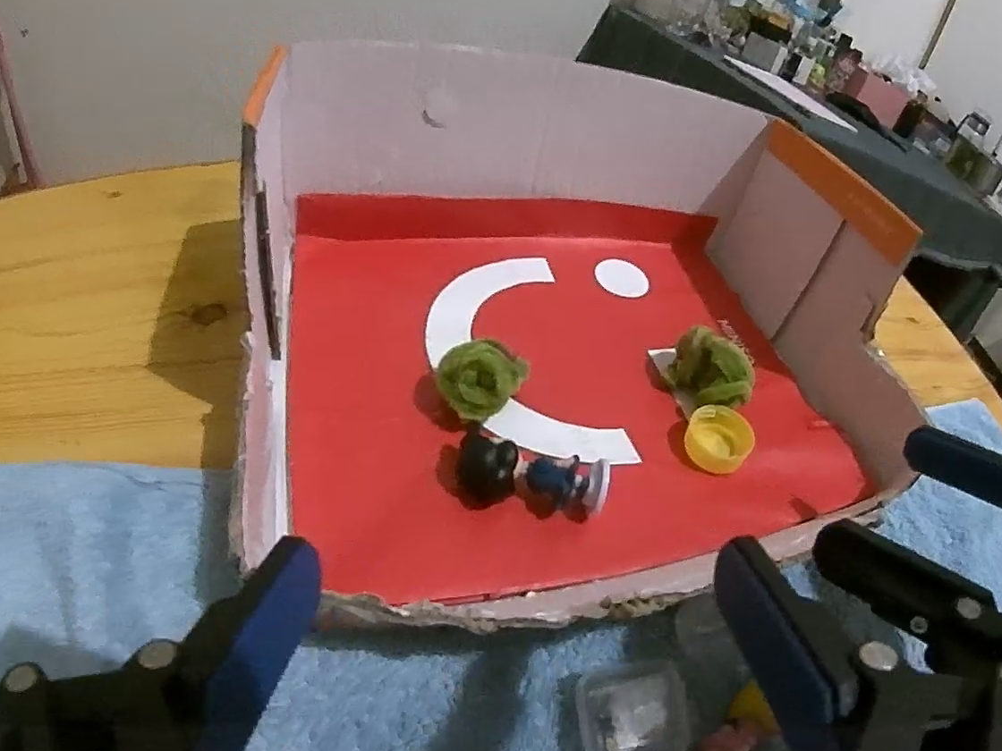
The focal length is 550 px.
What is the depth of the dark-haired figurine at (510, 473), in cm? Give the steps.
Real size ≈ 5.1 cm
Endpoints: (457, 458), (603, 499)
Apparent size = √((603 − 457)² + (499 − 458)²) = 152 px
Depth = focal length × real size ÷ apparent size = 550 × 5.1 ÷ 152 = 18.5 cm
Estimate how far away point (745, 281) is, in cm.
31.3
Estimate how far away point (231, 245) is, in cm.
26.2
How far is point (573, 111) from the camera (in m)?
0.253
